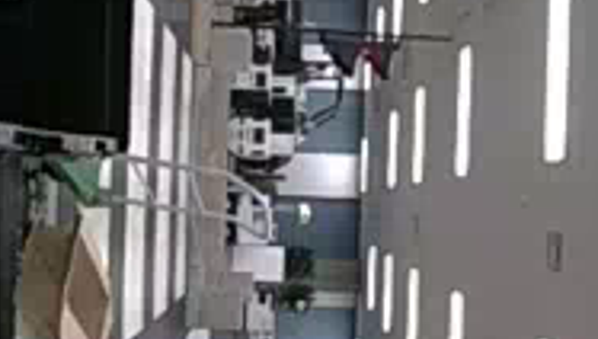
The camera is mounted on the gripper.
What's the distance to the surface at (x=593, y=238) from the camera position? Use a full sentence.
Answer:
The z-distance from the camera to the surface at (x=593, y=238) is 3.88 metres.
Can you tell how far the surface at (x=238, y=145) is from the camera? Use a full sentence.
Answer:
The image puts the surface at (x=238, y=145) at a depth of 9.43 metres.
What's the distance between the surface at (x=11, y=196) and the surface at (x=238, y=145)? Use a full sentence.
Answer:
The direct distance between the surface at (x=11, y=196) and the surface at (x=238, y=145) works out to 6.91 metres.
Work out how far the surface at (x=27, y=337) is from the surface at (x=46, y=305). Use a full sentence.
Answer:
The vector from the surface at (x=27, y=337) to the surface at (x=46, y=305) has a length of 0.21 metres.
So how far away from us is the surface at (x=27, y=337) in this picture? Use a full sentence.
Answer:
The z-distance from the camera to the surface at (x=27, y=337) is 2.67 metres.
Can you tell how far the surface at (x=593, y=75) is from the camera? Use a full sentence.
Answer:
The image puts the surface at (x=593, y=75) at a depth of 4.05 metres.
